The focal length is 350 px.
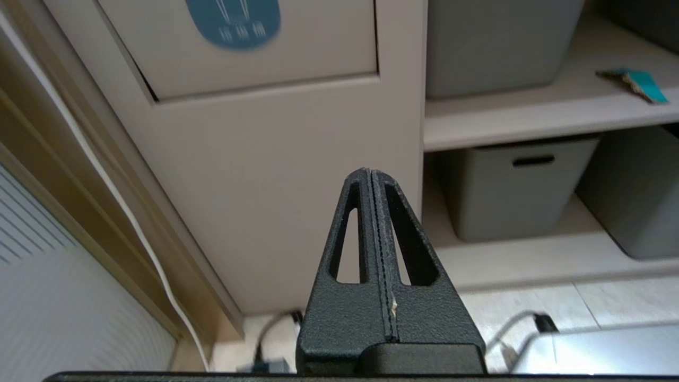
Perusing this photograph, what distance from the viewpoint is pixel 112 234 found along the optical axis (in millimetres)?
518

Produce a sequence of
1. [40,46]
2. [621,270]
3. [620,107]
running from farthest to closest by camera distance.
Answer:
1. [621,270]
2. [620,107]
3. [40,46]

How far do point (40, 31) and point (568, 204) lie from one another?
1.069m

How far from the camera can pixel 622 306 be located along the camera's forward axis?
735 mm

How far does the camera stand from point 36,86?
1.187 ft

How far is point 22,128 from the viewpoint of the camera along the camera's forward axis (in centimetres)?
39.2

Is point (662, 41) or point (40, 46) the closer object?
point (40, 46)

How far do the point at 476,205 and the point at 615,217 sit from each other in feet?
1.115

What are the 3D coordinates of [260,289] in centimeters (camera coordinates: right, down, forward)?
(-16.8, 20.2, 73.5)

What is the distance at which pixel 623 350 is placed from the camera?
1.451 feet

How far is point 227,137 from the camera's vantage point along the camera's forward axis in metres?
0.473

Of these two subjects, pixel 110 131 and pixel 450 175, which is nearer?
pixel 110 131

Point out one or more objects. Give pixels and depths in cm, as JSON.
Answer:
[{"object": "round blue icon", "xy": [233, 20], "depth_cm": 38.2}, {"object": "wrapper", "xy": [634, 84], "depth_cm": 53.0}]

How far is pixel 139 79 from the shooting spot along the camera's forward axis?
16.57 inches

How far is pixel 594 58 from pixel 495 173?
265 mm

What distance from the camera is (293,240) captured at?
2.054 ft

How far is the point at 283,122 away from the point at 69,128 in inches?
9.87

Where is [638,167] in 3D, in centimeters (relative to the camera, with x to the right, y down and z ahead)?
(60.5, -5.4, 69.2)
